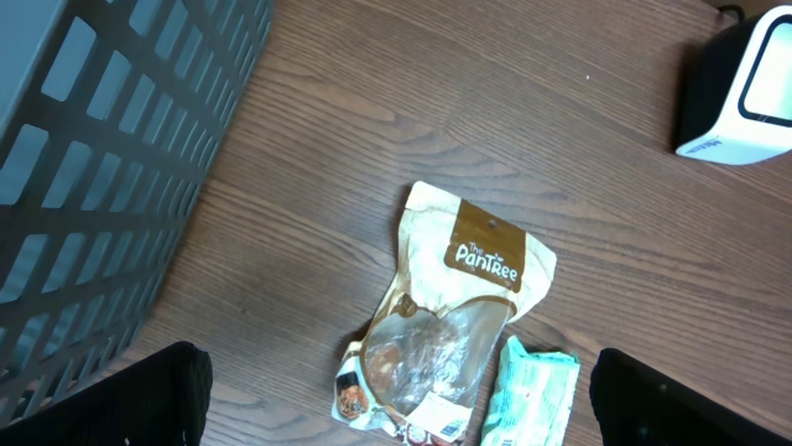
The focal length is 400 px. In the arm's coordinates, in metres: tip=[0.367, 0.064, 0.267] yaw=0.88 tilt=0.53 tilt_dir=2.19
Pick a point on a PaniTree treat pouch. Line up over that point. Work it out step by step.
PaniTree treat pouch: at (474, 274)
Spot straight below the gripper: (351, 276)
Gap right in the picture ≈ 0.099 m
Gap up in the picture ≈ 0.005 m
Picture right, in the arm's axes = (cos(yaw), sin(yaw)) = (cos(0.88), sin(0.88)) = (0.637, 0.771)
Picture up, in the arm's axes = (-sin(yaw), cos(yaw)) = (-0.771, 0.637)
Move = gap right × picture right + gap up × picture up = 0.099 × (0.637, 0.771) + 0.005 × (-0.771, 0.637) = (0.059, 0.080) m
New position = tip + move = (0.367, 0.064) + (0.059, 0.080) = (0.426, 0.144) m
Distance to move = √(0.059² + 0.080²) = 0.099 m
Lined up already (within 0.02 m)? 0.099 ≥ 0.02, so no
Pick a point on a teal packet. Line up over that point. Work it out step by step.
Teal packet: at (526, 420)
Spot straight below the gripper: (351, 276)
Gap right in the picture ≈ 0.157 m
Gap up in the picture ≈ -0.127 m
Picture right, in the arm's axes = (cos(yaw), sin(yaw)) = (cos(0.88), sin(0.88)) = (0.637, 0.771)
Picture up, in the arm's axes = (-sin(yaw), cos(yaw)) = (-0.771, 0.637)
Move = gap right × picture right + gap up × picture up = 0.157 × (0.637, 0.771) + (-0.127) × (-0.771, 0.637) = (0.198, 0.040) m
New position = tip + move = (0.367, 0.064) + (0.198, 0.040) = (0.565, 0.104) m
Distance to move = √(0.198² + 0.040²) = 0.202 m
Lined up already (within 0.02 m)? 0.202 ≥ 0.02, so no
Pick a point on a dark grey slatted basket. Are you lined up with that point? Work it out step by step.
Dark grey slatted basket: at (128, 72)
Spot straight below the gripper: (351, 276)
Gap right in the picture ≈ -0.101 m
Gap up in the picture ≈ 0.099 m
Picture right, in the arm's axes = (cos(yaw), sin(yaw)) = (cos(0.88), sin(0.88)) = (0.637, 0.771)
Picture up, in the arm's axes = (-sin(yaw), cos(yaw)) = (-0.771, 0.637)
Move = gap right × picture right + gap up × picture up = -0.101 × (0.637, 0.771) + 0.099 × (-0.771, 0.637) = (-0.141, -0.015) m
New position = tip + move = (0.367, 0.064) + (-0.141, -0.015) = (0.226, 0.049) m
Distance to move = √((-0.141)² + (-0.015)²) = 0.142 m
Lined up (within 0.02 m)? 0.142 ≥ 0.02, so no
